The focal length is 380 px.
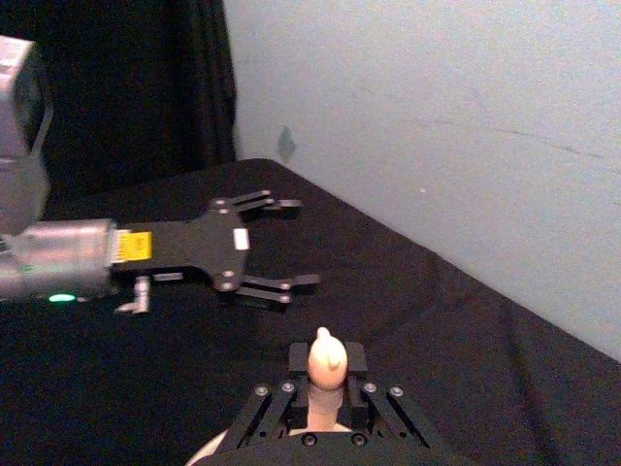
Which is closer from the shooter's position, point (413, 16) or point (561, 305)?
point (561, 305)

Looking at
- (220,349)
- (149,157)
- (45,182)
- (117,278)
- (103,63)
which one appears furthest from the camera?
(149,157)

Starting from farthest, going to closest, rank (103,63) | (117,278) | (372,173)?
1. (103,63)
2. (372,173)
3. (117,278)

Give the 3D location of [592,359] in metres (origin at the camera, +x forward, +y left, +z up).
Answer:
(0.351, -0.263, -0.117)

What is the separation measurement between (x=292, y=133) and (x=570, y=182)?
0.471 meters

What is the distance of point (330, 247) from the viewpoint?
0.517 metres

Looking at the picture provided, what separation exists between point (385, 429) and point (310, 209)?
19.75 inches

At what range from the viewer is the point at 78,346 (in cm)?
36.9

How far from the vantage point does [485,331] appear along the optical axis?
1.256 feet

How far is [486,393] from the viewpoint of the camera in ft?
1.060

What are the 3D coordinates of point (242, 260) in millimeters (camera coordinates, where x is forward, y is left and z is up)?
(281, 49, -20)

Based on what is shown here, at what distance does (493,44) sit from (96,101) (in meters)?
0.719

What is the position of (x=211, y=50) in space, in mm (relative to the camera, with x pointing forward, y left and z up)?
(778, 199, 373)

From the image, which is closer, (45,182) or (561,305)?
(45,182)

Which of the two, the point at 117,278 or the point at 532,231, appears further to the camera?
the point at 532,231

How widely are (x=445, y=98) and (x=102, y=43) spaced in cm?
65.4

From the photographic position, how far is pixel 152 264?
26.9cm

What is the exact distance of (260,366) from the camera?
1.152 ft

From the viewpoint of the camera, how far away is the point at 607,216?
329 mm

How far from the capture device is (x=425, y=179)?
0.483 m

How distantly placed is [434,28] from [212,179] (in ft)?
1.499

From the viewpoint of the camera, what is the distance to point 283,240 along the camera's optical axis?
20.98 inches

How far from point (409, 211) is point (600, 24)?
0.278 m
